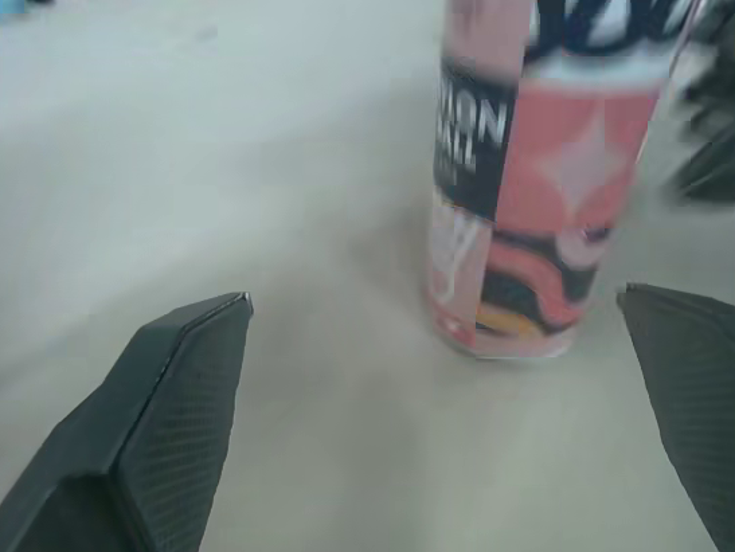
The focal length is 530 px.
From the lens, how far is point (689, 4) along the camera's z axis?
11.8cm

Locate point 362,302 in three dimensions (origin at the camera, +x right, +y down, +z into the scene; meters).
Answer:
(-0.002, 0.011, 0.213)

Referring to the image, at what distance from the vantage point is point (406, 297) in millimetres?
217

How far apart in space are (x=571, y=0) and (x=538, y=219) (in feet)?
0.183

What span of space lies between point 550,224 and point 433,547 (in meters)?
0.094

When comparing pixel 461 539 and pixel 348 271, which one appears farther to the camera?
pixel 348 271

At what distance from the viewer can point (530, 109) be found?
13.0 cm

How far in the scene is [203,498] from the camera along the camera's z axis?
7.5 centimetres

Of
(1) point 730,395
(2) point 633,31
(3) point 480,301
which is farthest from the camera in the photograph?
(3) point 480,301

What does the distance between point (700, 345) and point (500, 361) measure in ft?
0.398

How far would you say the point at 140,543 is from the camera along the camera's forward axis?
0.199 ft

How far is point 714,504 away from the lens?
2.76 inches

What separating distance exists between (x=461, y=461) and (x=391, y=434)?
0.075 feet

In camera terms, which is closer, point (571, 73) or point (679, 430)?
point (679, 430)

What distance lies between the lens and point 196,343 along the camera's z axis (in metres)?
0.075

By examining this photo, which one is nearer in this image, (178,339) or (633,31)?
(178,339)

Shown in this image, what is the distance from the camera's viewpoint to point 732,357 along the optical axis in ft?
0.216

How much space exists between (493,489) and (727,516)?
0.297ft

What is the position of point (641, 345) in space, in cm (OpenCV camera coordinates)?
(5.0, 1.3, 9.5)

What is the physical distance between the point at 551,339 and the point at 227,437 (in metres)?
0.124

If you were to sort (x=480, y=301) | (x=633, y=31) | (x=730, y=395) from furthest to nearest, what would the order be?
(x=480, y=301) → (x=633, y=31) → (x=730, y=395)

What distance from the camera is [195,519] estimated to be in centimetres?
7.2

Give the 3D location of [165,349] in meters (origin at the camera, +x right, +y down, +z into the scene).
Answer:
(-0.026, 0.010, 0.070)
